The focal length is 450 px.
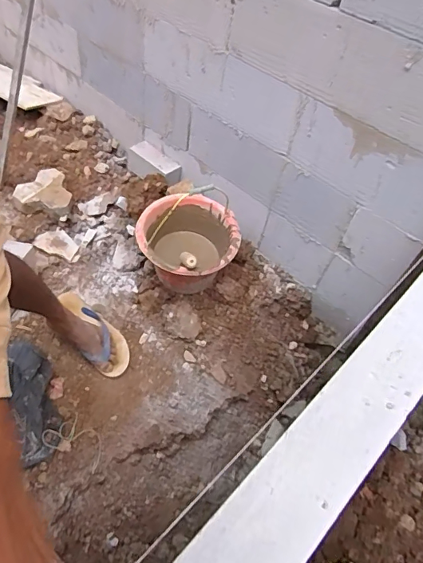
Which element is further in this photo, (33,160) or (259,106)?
(33,160)

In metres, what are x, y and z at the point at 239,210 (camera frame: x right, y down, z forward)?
(0.073, -0.250, 1.486)

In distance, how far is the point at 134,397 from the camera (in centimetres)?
116.4

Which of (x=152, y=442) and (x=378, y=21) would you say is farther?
(x=152, y=442)

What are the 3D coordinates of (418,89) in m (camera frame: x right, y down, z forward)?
(0.405, -0.396, 0.931)

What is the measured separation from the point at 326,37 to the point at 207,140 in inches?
20.07

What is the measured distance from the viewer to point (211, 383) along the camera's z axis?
1273 millimetres

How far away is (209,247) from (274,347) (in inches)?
14.66

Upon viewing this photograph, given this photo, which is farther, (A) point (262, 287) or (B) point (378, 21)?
(A) point (262, 287)

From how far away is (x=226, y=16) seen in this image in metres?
1.096

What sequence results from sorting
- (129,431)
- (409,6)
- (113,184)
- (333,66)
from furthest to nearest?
(113,184) > (129,431) > (333,66) > (409,6)

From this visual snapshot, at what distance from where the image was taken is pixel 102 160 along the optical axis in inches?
65.70

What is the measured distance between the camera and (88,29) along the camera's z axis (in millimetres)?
1482

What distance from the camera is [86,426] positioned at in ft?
3.655

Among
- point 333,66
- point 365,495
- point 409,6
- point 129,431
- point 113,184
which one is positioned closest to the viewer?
point 409,6

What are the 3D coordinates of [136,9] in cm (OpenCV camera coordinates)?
(-24.0, -83.2, 126.9)

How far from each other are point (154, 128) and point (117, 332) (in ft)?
2.520

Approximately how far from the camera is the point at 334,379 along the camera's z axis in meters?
0.661

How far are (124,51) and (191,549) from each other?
142.2 cm

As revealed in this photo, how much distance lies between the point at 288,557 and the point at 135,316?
83.9 cm

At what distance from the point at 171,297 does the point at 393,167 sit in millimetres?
661

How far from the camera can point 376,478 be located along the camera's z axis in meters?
1.305

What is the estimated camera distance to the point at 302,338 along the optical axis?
1522 mm
